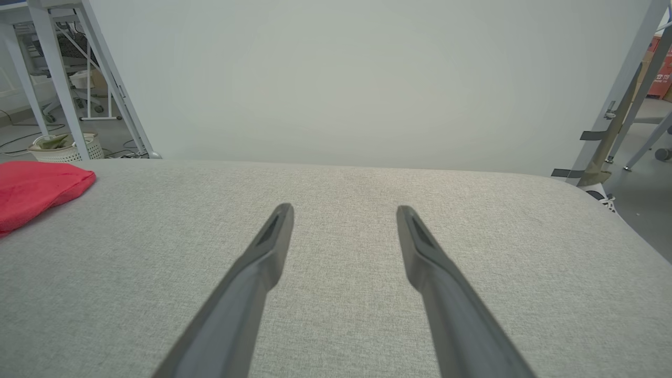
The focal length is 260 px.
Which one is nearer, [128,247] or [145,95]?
[128,247]

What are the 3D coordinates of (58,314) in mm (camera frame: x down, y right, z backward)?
(119, -262, -227)

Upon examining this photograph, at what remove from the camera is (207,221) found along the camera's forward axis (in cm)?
32.9

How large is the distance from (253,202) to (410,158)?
0.423m

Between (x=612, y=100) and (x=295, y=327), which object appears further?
(x=612, y=100)

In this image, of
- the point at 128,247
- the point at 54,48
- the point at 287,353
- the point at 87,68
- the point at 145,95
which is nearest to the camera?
the point at 287,353

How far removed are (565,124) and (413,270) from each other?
0.647 meters

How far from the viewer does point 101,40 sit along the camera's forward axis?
0.652m

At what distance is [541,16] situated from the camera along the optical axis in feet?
1.417

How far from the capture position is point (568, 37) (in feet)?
1.440

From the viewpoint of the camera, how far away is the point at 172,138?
0.785 m

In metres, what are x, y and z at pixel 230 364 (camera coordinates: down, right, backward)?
(0.039, -0.023, -0.055)

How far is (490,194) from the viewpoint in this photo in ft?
1.242

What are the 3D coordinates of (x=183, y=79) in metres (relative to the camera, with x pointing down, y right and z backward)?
(-0.285, -0.396, -0.662)

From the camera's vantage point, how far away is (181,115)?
2.400 ft

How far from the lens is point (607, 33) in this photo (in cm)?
42.1

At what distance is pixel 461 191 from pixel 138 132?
0.940m

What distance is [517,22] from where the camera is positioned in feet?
1.462

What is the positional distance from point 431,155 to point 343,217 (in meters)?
0.387

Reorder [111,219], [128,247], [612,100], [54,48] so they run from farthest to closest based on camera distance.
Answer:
[54,48]
[612,100]
[111,219]
[128,247]

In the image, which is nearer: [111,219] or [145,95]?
[111,219]

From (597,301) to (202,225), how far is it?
426mm

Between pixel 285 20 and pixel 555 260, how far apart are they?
606 mm
